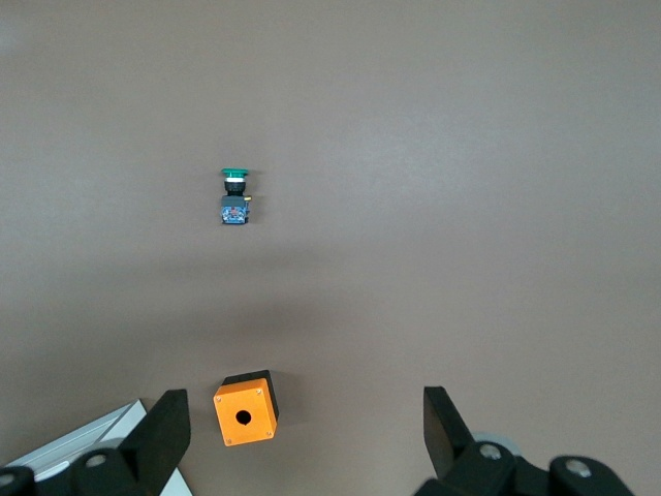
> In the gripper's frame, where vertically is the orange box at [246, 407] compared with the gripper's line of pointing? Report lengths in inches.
8.3 down
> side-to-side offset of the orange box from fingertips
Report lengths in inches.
4.3 left
